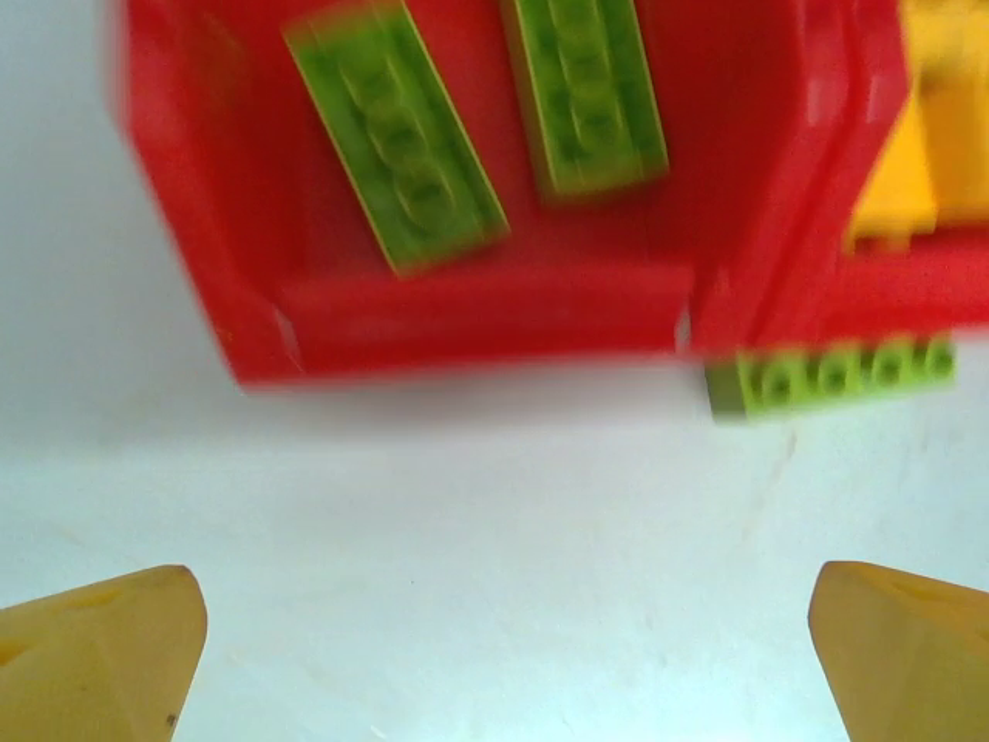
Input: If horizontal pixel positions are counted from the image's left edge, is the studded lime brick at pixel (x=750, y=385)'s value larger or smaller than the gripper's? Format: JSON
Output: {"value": "larger"}
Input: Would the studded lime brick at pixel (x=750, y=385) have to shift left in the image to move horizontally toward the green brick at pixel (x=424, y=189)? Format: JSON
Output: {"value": "yes"}
